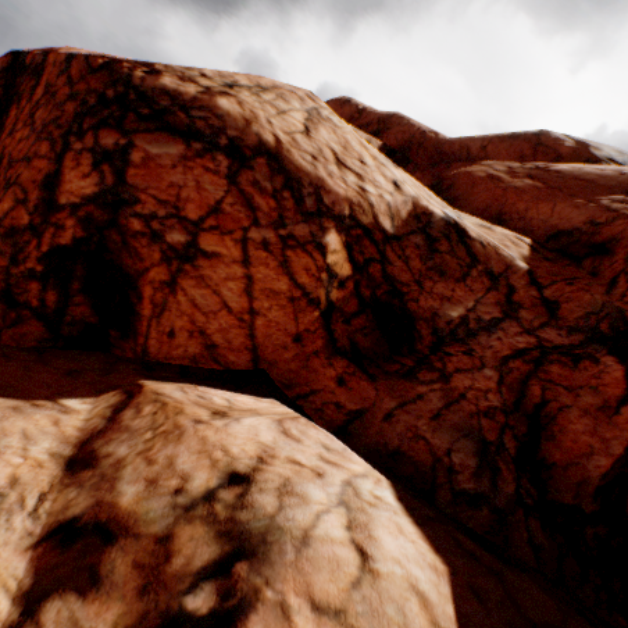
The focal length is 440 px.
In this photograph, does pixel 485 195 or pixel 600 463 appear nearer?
pixel 600 463

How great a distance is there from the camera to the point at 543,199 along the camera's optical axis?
1381 cm

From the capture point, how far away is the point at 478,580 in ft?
14.6

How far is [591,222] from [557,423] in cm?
614

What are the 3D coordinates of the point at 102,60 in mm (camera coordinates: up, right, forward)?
(4713, -3922, 8896)

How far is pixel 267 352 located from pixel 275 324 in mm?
554

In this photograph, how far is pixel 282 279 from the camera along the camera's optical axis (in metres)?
8.15

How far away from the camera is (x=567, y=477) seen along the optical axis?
8.16 m

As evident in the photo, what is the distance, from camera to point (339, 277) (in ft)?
28.1

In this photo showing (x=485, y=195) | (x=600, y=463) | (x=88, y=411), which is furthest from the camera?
(x=485, y=195)

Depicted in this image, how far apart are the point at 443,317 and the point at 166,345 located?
548 cm

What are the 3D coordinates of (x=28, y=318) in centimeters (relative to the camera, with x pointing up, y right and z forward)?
(-11, -478, 787)

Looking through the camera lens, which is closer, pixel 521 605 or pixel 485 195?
pixel 521 605

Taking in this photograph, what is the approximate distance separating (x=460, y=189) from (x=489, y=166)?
186cm

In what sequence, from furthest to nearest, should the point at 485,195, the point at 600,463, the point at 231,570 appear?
the point at 485,195
the point at 600,463
the point at 231,570

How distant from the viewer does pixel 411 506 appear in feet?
17.3

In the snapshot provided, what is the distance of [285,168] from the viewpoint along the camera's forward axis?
8.63 m

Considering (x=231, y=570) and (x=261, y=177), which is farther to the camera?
(x=261, y=177)

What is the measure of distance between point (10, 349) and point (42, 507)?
386 cm

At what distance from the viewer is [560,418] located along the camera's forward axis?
8338 millimetres

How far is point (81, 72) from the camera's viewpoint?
878 centimetres

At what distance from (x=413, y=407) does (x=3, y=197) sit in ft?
27.3

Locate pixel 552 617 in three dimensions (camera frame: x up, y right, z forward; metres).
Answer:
(-3.23, 2.53, 4.39)
